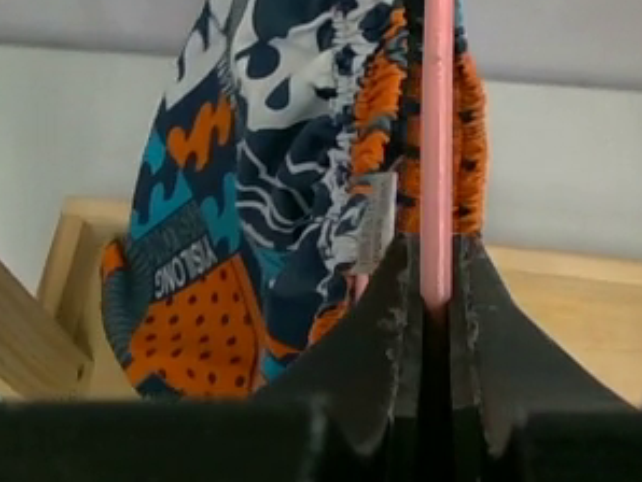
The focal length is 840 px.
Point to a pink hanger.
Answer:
(440, 61)

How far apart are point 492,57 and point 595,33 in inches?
3.36

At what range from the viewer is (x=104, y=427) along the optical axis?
3.5cm

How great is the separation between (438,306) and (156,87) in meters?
0.599

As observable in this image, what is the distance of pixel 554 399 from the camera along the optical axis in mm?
77

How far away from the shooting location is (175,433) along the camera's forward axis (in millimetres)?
35

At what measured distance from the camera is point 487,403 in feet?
0.249

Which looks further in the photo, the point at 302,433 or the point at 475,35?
the point at 475,35

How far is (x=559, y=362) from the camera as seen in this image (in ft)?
0.283

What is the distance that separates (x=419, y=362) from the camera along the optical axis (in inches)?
3.57

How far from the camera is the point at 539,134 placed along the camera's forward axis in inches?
25.52

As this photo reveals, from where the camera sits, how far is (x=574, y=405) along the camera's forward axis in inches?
2.94

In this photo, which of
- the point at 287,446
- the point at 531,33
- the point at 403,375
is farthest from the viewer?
the point at 531,33

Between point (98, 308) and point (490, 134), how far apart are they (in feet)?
1.055

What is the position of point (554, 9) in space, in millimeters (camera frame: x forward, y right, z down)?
(574, 168, -167)

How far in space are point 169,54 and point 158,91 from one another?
0.121ft

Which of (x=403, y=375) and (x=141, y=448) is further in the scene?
(x=403, y=375)

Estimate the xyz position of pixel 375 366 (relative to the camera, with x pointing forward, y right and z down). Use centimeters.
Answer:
(8.8, 0.6, 1.3)
